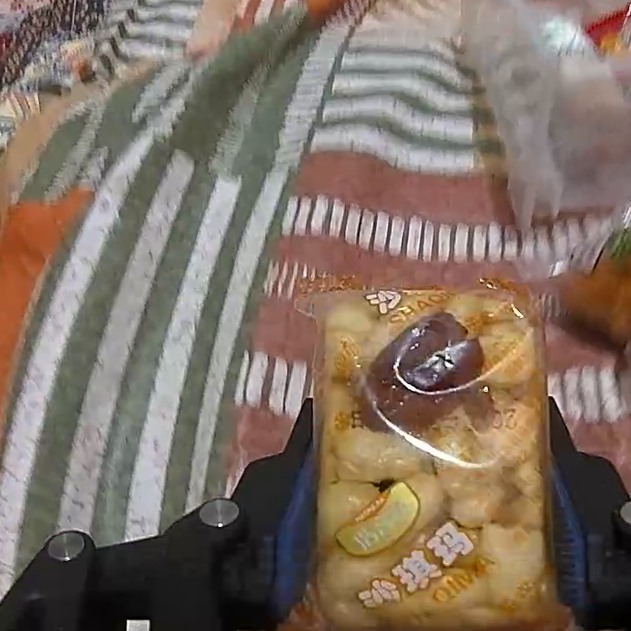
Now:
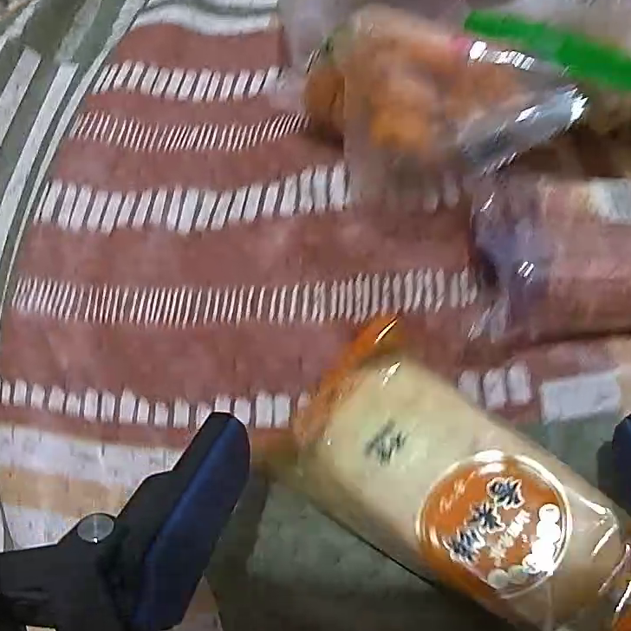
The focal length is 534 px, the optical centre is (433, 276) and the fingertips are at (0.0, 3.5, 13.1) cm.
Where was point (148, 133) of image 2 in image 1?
[362, 296]
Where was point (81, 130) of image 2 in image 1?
[279, 285]
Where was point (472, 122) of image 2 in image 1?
out of view
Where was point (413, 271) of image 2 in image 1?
out of view
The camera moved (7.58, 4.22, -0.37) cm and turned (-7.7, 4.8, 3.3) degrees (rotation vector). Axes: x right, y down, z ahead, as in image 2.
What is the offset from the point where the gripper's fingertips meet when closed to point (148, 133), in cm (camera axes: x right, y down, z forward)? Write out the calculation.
Same point in image 1: (362, 296)
Lens distortion: too large to triangulate
Estimated depth ≈ 19.0 cm
Right of the camera ≈ -11.6 cm
Down from the camera ≈ -5.8 cm
Offset = (right, down, depth) - fingertips = (-11.6, -5.8, 19.0) - (0.0, 3.5, 13.1) = (-11.6, -9.3, 5.9) cm
Between the fingers? no
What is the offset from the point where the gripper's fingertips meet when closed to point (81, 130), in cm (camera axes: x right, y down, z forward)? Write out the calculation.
Same point in image 1: (279, 285)
Lens distortion: too large to triangulate
Estimated depth ≈ 18.0 cm
Right of the camera ≈ -14.6 cm
Down from the camera ≈ -6.1 cm
Offset = (right, down, depth) - fingertips = (-14.6, -6.1, 18.0) - (0.0, 3.5, 13.1) = (-14.6, -9.6, 4.9) cm
Between the fingers? no
